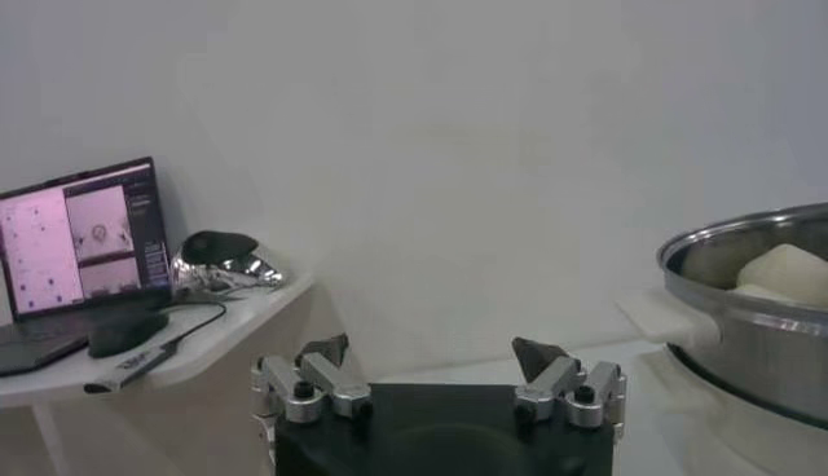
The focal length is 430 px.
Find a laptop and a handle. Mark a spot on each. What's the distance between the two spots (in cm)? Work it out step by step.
Laptop: pixel (84, 260), depth ≈ 77.9 cm
Handle: pixel (668, 321), depth ≈ 31.3 cm
Difference in the image plane ≈ 80.0 cm
Depth difference = 77.9 - 31.3 = 46.6 cm
Distance = √(difference in the image plane² + depth difference²) = √(80.0² + 46.6²) = 92.6 cm
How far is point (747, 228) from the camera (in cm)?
42.6
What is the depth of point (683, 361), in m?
0.338
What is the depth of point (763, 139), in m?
0.610
